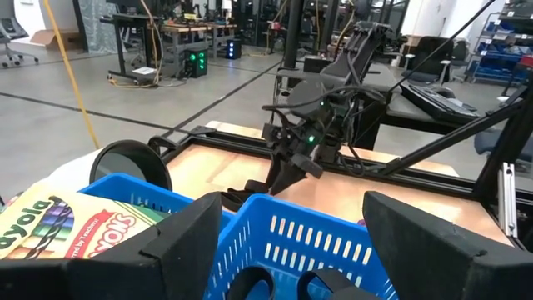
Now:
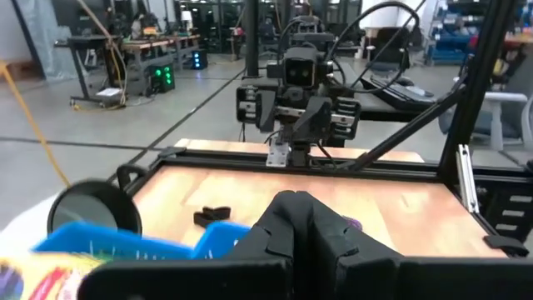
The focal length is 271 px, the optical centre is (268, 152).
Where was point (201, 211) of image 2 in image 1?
[225, 191]
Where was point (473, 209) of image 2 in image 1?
[511, 233]
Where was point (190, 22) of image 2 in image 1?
[229, 11]
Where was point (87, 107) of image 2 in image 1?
[122, 82]
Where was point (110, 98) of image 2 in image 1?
[144, 77]
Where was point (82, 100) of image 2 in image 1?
[119, 75]
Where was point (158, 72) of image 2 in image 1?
[193, 56]
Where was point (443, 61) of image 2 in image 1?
[486, 79]
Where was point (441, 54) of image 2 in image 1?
[485, 72]
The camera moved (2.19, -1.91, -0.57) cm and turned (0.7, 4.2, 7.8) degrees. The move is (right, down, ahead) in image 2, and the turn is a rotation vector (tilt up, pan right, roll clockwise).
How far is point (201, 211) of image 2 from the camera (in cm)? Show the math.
Match in image 1: (225, 191)
Lens distortion: small
With the camera's turn undone = (225, 191) rotated by (-0.7, -4.2, -7.8) degrees = (210, 202)
Disparity in x = 210 - 201 = 9 px, too small to triangulate
Estimated depth ≈ 54.8 cm
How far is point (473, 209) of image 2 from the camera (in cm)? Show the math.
Match in image 1: (511, 233)
Lens distortion: small
With the camera's turn undone = (511, 233) rotated by (-0.7, -4.2, -7.8) degrees = (486, 201)
Disparity in x = 486 - 473 = 13 px
Pixels from centre = 486 - 268 = 218 px
Depth = (focal length * move right - pixels from centre * move ahead) / disparity = (271 * 2.19 - 218 * (-0.57)) / 13 = (593.49 - (-124.26)) / 13 = 717.75 / 13 = 55.2 cm
